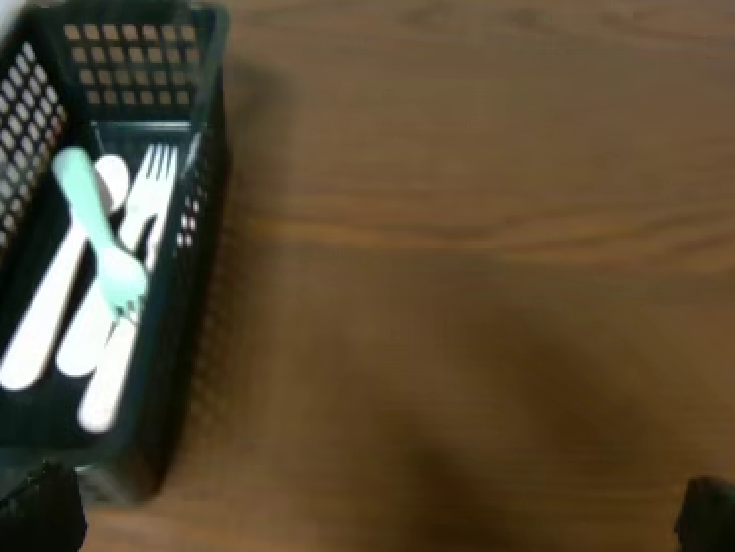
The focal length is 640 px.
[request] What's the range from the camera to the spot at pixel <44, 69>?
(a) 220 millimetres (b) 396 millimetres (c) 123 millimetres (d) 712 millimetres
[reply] (b)
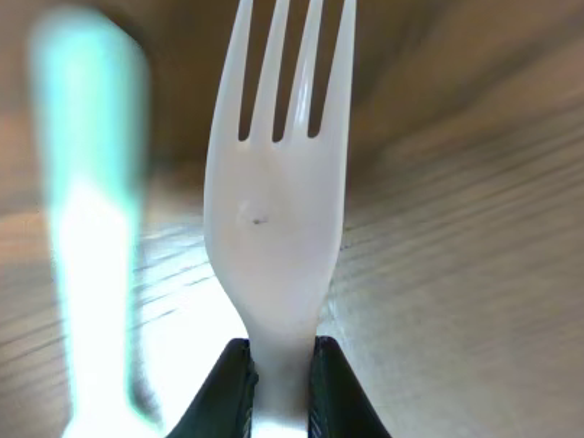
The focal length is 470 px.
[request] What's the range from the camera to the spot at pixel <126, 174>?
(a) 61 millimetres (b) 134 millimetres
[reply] (b)
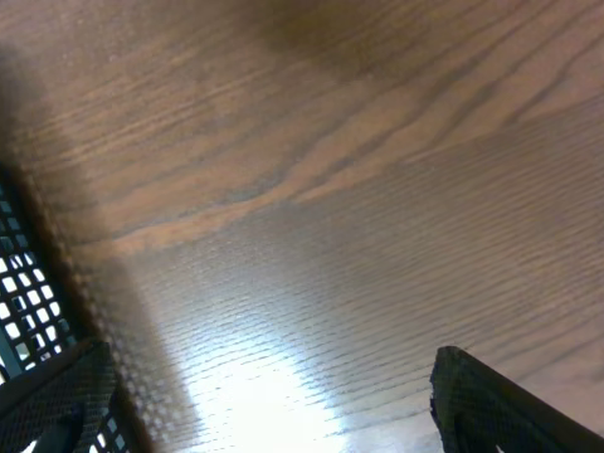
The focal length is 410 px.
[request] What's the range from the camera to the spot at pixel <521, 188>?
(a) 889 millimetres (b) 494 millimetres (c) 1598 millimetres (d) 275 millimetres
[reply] (d)
